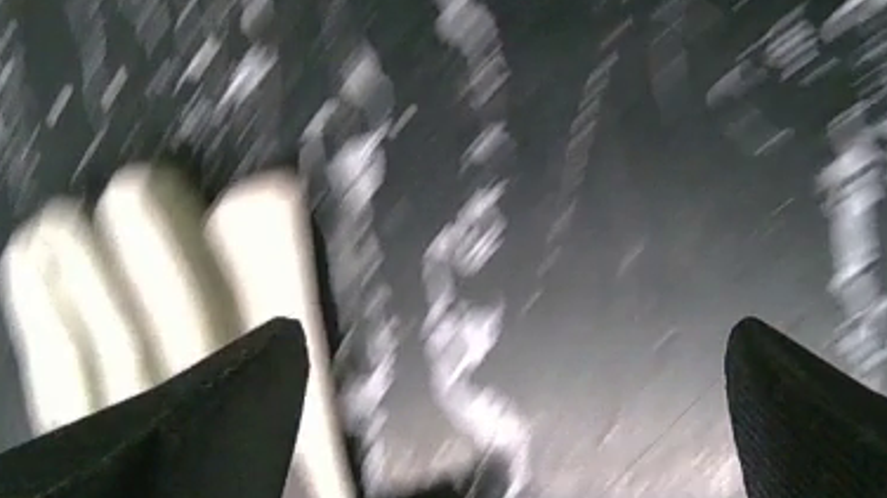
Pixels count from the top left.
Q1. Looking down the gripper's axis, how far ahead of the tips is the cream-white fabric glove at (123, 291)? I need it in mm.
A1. 106 mm

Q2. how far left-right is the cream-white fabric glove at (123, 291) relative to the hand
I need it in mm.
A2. 140 mm to the left

